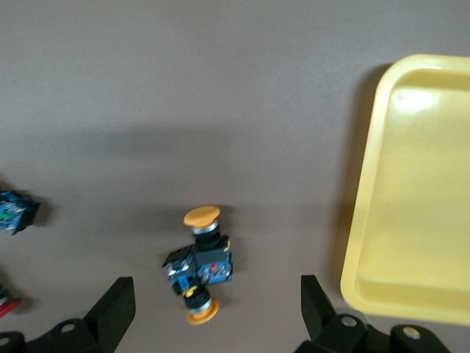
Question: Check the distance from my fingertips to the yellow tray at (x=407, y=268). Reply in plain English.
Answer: Distance from the fingertips to the yellow tray at (x=407, y=268): 265 millimetres.

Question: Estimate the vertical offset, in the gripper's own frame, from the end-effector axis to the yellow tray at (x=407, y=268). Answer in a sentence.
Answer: The TCP, moving up or down in the tool frame to center on the yellow tray at (x=407, y=268), needs to go 63 millimetres down.

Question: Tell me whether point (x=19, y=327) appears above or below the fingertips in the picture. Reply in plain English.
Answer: Point (x=19, y=327) appears below the fingertips in the picture.

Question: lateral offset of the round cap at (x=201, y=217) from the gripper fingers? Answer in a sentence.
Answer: The lateral move that lines the hand up with the round cap at (x=201, y=217) is 24 millimetres to the left.

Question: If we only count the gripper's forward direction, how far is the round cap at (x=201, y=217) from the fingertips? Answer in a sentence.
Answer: The approach-axis offset between the TCP and the round cap at (x=201, y=217) is 128 millimetres.

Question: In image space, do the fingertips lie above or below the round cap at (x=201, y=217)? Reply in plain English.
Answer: The fingertips appear below the round cap at (x=201, y=217) in the frame.

